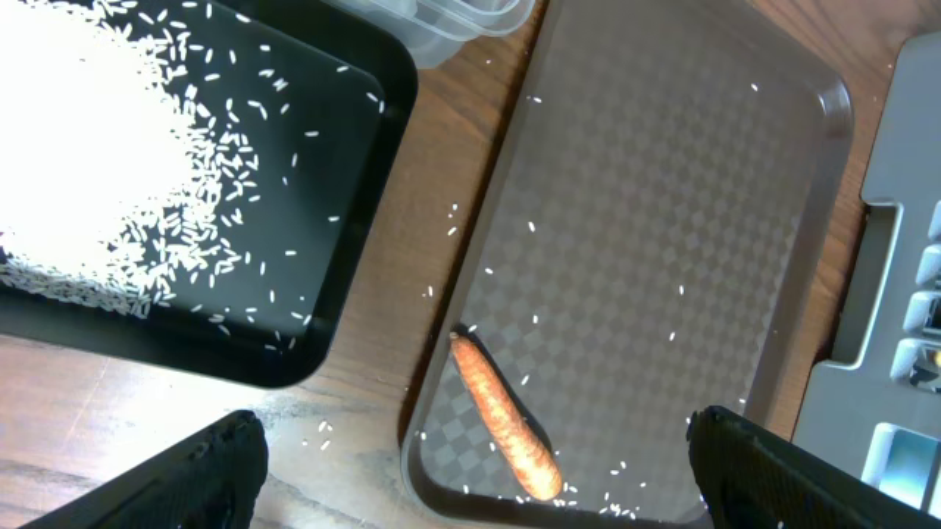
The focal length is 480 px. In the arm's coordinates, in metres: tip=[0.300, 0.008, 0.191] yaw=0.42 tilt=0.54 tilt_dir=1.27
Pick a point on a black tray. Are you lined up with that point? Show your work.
Black tray: pixel (321, 38)
Going straight down, the gripper lands at: (346, 303)
Error right in the picture ≈ -0.014 m
Error up in the picture ≈ 0.144 m
Picture right, in the arm's axes = (cos(yaw), sin(yaw)) = (cos(0.42), sin(0.42)) = (0.913, 0.408)
Picture up, in the arm's axes = (-sin(yaw), cos(yaw)) = (-0.408, 0.913)
Move = error right × picture right + error up × picture up = -0.014 × (0.913, 0.408) + 0.144 × (-0.408, 0.913) = (-0.072, 0.126) m
Target = tip + move = (0.300, 0.008) + (-0.072, 0.126) = (0.228, 0.134) m
Length of the move = √((-0.072)² + 0.126²) = 0.145 m
Lined up (within 0.02 m)? 0.145 ≥ 0.02, so no
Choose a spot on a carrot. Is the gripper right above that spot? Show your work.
Carrot: pixel (524, 450)
Going straight down, the gripper lands at: (346, 303)
Error right in the picture ≈ 0.105 m
Error up in the picture ≈ -0.093 m
Picture right, in the arm's axes = (cos(yaw), sin(yaw)) = (cos(0.42), sin(0.42)) = (0.913, 0.408)
Picture up, in the arm's axes = (-sin(yaw), cos(yaw)) = (-0.408, 0.913)
Move = error right × picture right + error up × picture up = 0.105 × (0.913, 0.408) + (-0.093) × (-0.408, 0.913) = (0.134, -0.042) m
Target = tip + move = (0.300, 0.008) + (0.134, -0.042) = (0.434, -0.034) m
Length of the move = √(0.134² + (-0.042)²) = 0.140 m
Lined up (within 0.02 m)? 0.140 ≥ 0.02, so no
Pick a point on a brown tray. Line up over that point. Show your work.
Brown tray: pixel (671, 163)
Going straight down, the gripper lands at: (346, 303)
Error right in the picture ≈ 0.233 m
Error up in the picture ≈ 0.096 m
Picture right, in the arm's axes = (cos(yaw), sin(yaw)) = (cos(0.42), sin(0.42)) = (0.913, 0.408)
Picture up, in the arm's axes = (-sin(yaw), cos(yaw)) = (-0.408, 0.913)
Move = error right × picture right + error up × picture up = 0.233 × (0.913, 0.408) + 0.096 × (-0.408, 0.913) = (0.174, 0.183) m
Target = tip + move = (0.300, 0.008) + (0.174, 0.183) = (0.474, 0.191) m
Length of the move = √(0.174² + 0.183²) = 0.253 m
Lined up before moving (within 0.02 m)? 0.253 ≥ 0.02, so no
